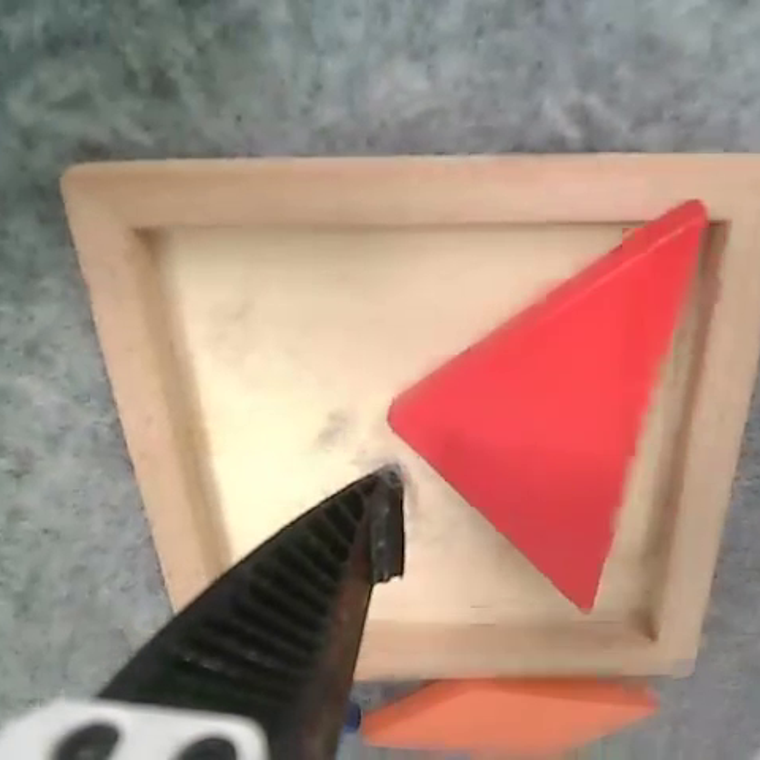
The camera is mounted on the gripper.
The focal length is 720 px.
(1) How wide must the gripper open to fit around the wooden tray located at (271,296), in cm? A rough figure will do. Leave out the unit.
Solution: 13
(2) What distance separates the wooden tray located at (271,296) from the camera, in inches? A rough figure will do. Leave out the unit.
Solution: 6
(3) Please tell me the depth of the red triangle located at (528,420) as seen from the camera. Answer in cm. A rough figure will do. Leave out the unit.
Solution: 15
